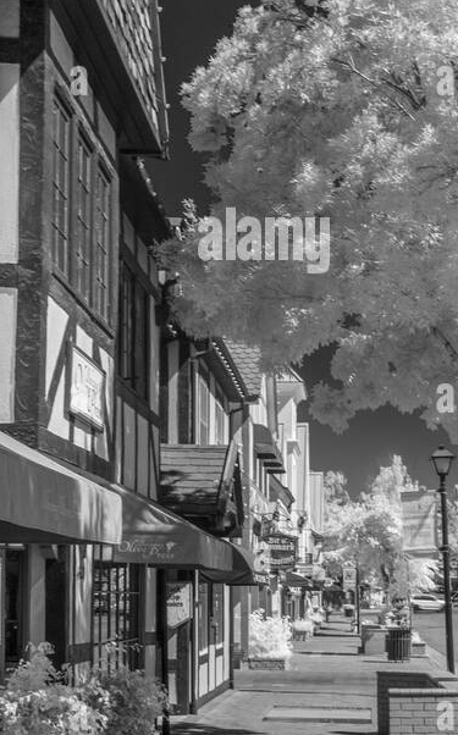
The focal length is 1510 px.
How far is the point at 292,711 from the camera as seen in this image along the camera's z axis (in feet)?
81.4

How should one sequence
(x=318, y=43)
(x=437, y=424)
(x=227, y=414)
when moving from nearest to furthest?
1. (x=318, y=43)
2. (x=437, y=424)
3. (x=227, y=414)

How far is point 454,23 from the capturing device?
1405cm

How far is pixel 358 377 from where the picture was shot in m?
18.5

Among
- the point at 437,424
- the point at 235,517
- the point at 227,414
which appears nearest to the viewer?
the point at 437,424

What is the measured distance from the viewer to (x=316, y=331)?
56.4 feet

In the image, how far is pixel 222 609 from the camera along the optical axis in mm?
30171

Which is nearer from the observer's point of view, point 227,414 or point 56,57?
point 56,57

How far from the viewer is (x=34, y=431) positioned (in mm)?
11651

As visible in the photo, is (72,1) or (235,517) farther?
(235,517)

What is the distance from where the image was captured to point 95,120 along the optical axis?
1477 centimetres

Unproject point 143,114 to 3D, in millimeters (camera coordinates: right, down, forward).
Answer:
(-928, -2753, 16307)

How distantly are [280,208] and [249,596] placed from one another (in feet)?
80.3

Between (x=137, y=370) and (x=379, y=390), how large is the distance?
3095 mm

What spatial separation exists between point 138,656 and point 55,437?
800 cm

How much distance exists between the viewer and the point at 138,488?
19.1 m

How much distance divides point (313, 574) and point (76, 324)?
206 feet

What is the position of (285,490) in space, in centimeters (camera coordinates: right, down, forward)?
(227, 493, 6110)

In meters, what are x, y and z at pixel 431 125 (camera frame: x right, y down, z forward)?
(1.94, -2.31, 14.28)

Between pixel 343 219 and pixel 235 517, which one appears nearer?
pixel 343 219

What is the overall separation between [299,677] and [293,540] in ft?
56.1

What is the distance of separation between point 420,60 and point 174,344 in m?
9.98

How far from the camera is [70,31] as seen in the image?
12899 millimetres
